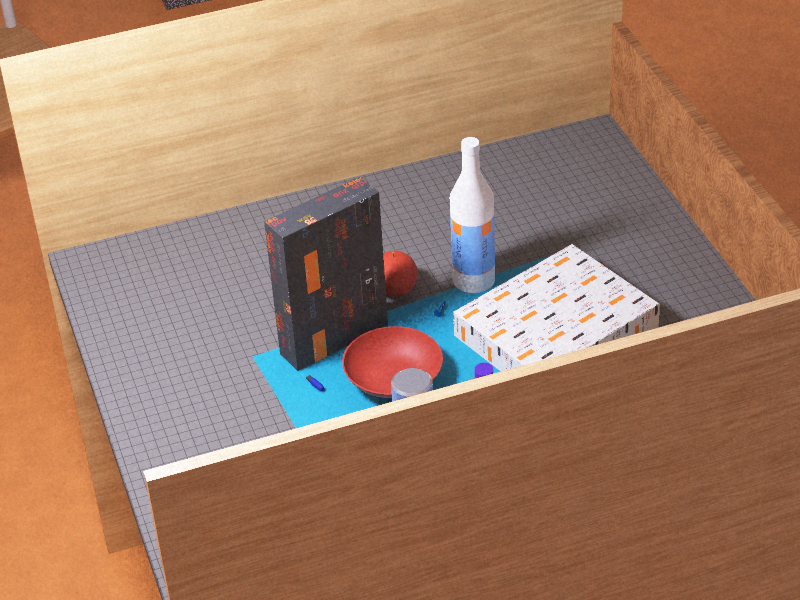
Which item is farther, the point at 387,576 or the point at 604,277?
the point at 604,277

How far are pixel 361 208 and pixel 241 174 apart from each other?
1.642ft

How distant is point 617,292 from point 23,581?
4.952 feet

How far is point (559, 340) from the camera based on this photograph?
3.101 metres

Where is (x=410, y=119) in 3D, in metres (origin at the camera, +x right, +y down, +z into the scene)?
(0.020, -0.344, 3.529)

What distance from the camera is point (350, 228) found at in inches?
120.03

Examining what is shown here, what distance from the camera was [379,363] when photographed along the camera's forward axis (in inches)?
124.20

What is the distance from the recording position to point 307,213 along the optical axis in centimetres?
301.0

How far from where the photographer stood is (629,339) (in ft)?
8.236

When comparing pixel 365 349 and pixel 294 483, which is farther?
pixel 365 349

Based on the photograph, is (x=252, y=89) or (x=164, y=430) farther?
(x=252, y=89)

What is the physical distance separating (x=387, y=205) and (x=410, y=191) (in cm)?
6.0

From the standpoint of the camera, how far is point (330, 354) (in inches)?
125.31

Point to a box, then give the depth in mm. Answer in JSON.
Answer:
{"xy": [327, 272], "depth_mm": 3071}

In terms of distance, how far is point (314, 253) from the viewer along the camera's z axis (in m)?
3.028

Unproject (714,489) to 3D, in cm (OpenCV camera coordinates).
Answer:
(46.7, 28.1, 275.2)

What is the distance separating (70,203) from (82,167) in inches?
3.12

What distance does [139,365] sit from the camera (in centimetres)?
318.6
